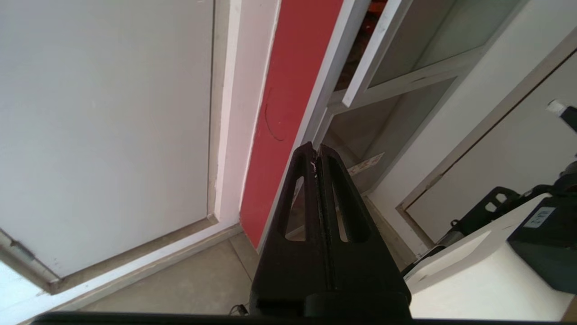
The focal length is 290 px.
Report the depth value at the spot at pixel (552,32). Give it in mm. That's 748 mm.
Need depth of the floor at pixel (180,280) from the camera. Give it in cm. It's roughly 118.4 cm from the lens.
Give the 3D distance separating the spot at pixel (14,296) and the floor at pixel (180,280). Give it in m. ~0.515 m
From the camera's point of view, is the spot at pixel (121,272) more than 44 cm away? Yes
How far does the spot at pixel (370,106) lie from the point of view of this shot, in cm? Close to 71.3 cm.
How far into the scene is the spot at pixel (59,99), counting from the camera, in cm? 51.0 cm from the camera.
